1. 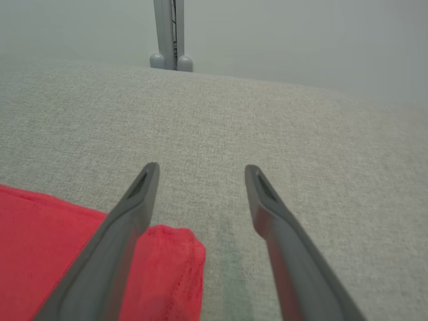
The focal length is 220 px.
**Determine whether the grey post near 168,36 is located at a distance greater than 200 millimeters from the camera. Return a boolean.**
True

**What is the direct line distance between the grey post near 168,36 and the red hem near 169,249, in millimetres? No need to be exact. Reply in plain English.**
Straight-line distance, the grey post near 168,36 to the red hem near 169,249: 523 millimeters.

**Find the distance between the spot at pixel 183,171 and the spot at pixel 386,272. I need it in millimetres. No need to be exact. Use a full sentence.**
The vector from the spot at pixel 183,171 to the spot at pixel 386,272 has a length of 151 millimeters.

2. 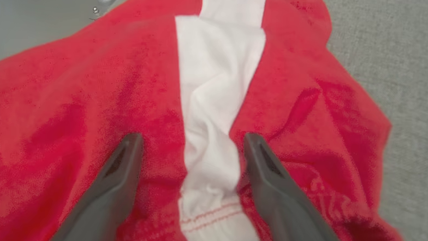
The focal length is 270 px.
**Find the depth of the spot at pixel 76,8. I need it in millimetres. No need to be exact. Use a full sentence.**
From where the picture was taken, the spot at pixel 76,8 is about 846 millimeters away.

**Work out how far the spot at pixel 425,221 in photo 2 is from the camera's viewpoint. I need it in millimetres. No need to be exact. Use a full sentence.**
The distance between the lens and the spot at pixel 425,221 in photo 2 is 99 millimeters.

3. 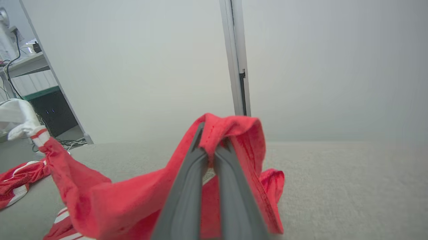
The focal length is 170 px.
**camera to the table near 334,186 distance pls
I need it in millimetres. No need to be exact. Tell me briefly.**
The depth of the table near 334,186 is 249 millimeters.

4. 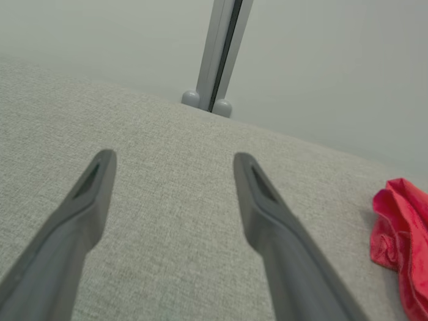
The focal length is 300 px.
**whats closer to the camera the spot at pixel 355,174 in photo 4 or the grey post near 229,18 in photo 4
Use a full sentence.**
Looking at the spot at pixel 355,174 in photo 4 and the grey post near 229,18 in photo 4, what sits nearer the lens is the spot at pixel 355,174 in photo 4.

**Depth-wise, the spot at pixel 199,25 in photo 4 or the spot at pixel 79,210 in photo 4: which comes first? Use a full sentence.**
Of the two, the spot at pixel 199,25 in photo 4 and the spot at pixel 79,210 in photo 4, the one nearest the camera is the spot at pixel 79,210 in photo 4.

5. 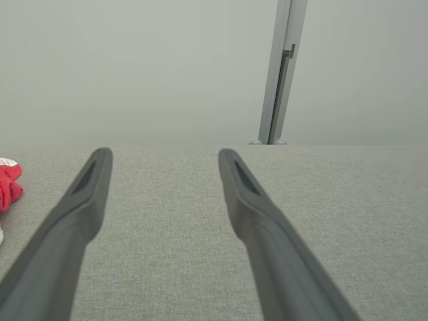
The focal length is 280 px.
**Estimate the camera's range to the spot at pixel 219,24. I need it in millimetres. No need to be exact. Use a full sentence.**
Looking through the camera, the spot at pixel 219,24 is about 654 millimeters away.

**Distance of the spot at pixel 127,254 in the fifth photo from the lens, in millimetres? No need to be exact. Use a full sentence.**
From the lens, the spot at pixel 127,254 in the fifth photo is about 260 millimeters away.

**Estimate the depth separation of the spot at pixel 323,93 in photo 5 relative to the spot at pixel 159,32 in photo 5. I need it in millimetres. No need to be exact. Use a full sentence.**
Seen from the camera, the spot at pixel 323,93 in photo 5 lies further off than the spot at pixel 159,32 in photo 5 by about 136 millimeters.

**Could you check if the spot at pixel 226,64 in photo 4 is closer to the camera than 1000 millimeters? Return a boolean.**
True

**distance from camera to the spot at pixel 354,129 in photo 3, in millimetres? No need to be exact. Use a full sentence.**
The estimated depth of the spot at pixel 354,129 in photo 3 from the camera is 576 millimeters.

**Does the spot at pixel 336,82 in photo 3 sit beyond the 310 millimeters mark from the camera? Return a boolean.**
True

